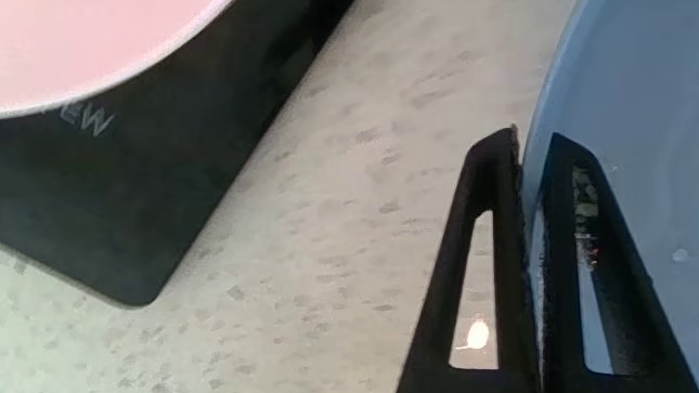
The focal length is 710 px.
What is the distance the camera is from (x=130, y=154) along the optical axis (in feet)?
0.574

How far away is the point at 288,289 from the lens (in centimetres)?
20.3

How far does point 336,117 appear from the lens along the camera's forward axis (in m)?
0.175

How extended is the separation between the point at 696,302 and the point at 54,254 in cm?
16.3

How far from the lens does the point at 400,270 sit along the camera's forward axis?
0.644ft

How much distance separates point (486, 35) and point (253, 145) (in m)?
0.060

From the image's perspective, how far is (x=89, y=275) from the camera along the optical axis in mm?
192

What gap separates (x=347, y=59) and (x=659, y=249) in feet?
0.284

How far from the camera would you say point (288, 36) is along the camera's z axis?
16.0 cm

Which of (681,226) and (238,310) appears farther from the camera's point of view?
(238,310)

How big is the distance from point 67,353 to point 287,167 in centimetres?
8.8

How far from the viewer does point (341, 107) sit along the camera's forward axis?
0.568 feet

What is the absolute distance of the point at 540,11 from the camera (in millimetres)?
150

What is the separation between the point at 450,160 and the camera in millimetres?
178

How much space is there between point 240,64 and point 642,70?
0.089 m

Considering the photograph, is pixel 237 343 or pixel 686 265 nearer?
pixel 686 265

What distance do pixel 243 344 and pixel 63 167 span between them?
0.072 metres

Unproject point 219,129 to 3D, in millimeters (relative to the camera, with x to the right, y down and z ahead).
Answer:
(-30, -16, 170)

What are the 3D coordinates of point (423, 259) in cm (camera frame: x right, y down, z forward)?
(2.1, 1.7, 19.4)

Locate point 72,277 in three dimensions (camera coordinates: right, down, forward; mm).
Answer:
(-71, 21, 194)

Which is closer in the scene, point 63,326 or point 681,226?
point 681,226
